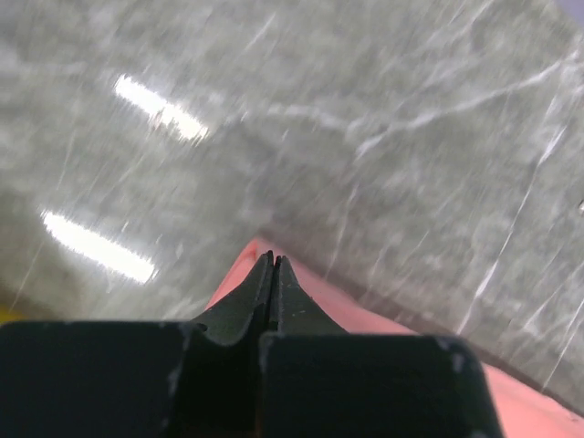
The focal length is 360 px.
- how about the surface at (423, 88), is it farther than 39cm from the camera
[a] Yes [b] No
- [b] No
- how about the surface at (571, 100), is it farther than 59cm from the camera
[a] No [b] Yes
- [a] No
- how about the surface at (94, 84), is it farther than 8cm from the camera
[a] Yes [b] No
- [a] Yes
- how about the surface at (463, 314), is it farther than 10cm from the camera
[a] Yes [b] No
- [a] Yes
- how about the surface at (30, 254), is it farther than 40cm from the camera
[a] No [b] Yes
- [a] No
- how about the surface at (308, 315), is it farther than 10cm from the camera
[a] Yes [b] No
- [b] No
